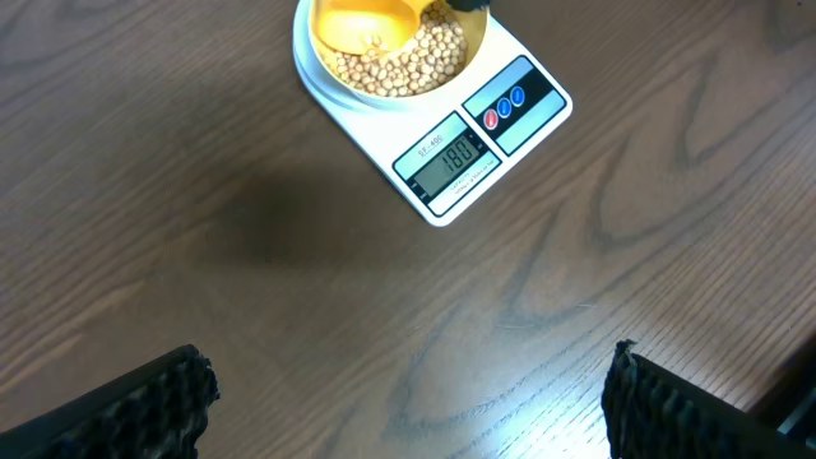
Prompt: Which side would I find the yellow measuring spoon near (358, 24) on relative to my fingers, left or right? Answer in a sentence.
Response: To reach the yellow measuring spoon near (358, 24), the hand has to go left.

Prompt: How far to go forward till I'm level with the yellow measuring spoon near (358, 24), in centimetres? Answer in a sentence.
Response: Measured along the approach axis, the fingertips are short of the yellow measuring spoon near (358, 24) by 26.9 cm.

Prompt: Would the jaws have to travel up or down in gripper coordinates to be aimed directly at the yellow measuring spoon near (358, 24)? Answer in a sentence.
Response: In the tool frame, the vertical direction toward the yellow measuring spoon near (358, 24) is up.

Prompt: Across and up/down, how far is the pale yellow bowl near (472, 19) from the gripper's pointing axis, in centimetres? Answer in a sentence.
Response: The in-plane displacement from the gripper axis to the pale yellow bowl near (472, 19) amounts to 4.7 cm right and 7.8 cm up.

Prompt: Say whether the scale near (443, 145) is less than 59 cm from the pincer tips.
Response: Yes

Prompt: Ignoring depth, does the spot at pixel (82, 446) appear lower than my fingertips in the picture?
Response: Yes.

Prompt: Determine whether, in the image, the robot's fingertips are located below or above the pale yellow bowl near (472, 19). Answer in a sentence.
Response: In the image, the robot's fingertips are below the pale yellow bowl near (472, 19).

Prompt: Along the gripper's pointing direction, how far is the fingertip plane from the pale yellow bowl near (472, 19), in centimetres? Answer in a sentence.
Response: Moving straight along its axis, the tool tip reaches the level of the pale yellow bowl near (472, 19) after 28.3 cm.

